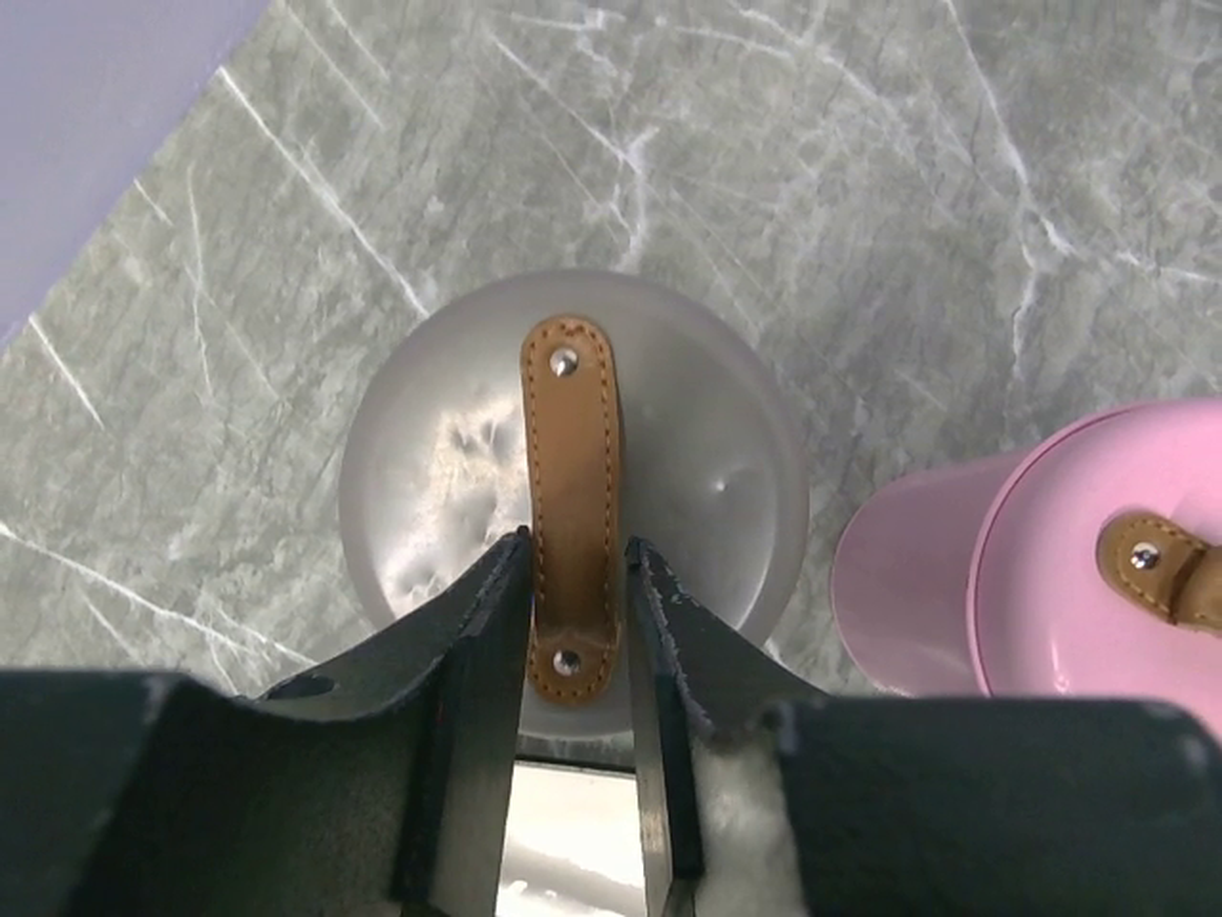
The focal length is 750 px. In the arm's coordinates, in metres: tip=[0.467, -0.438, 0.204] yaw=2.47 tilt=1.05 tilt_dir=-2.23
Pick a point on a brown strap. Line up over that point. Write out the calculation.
Brown strap: at (569, 390)
Going straight down, the gripper lands at: (579, 552)
Gap right in the picture ≈ -0.002 m
Gap up in the picture ≈ 0.033 m
Picture right, in the arm's axes = (cos(yaw), sin(yaw)) = (cos(2.47), sin(2.47)) = (-0.783, 0.622)
Picture up, in the arm's axes = (-sin(yaw), cos(yaw)) = (-0.622, -0.783)
Move = gap right × picture right + gap up × picture up = -0.002 × (-0.783, 0.622) + 0.033 × (-0.622, -0.783) = (-0.019, -0.027) m
Target = tip + move = (0.467, -0.438) + (-0.019, -0.027) = (0.448, -0.465) m
Distance to move = √((-0.019)² + (-0.027)²) = 0.033 m
Lined up to begin with (within 0.02 m)? 0.033 ≥ 0.02, so no
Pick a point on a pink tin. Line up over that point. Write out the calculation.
Pink tin: at (969, 591)
Going straight down, the gripper lands at: (579, 552)
Gap right in the picture ≈ 0.094 m
Gap up in the picture ≈ -0.007 m
Picture right, in the arm's axes = (cos(yaw), sin(yaw)) = (cos(2.47), sin(2.47)) = (-0.783, 0.622)
Picture up, in the arm's axes = (-sin(yaw), cos(yaw)) = (-0.622, -0.783)
Move = gap right × picture right + gap up × picture up = 0.094 × (-0.783, 0.622) + (-0.007) × (-0.622, -0.783) = (-0.069, 0.064) m
Target = tip + move = (0.467, -0.438) + (-0.069, 0.064) = (0.398, -0.374) m
Distance to move = √((-0.069)² + 0.064²) = 0.094 m
Lined up to begin with (within 0.02 m)? 0.094 ≥ 0.02, so no
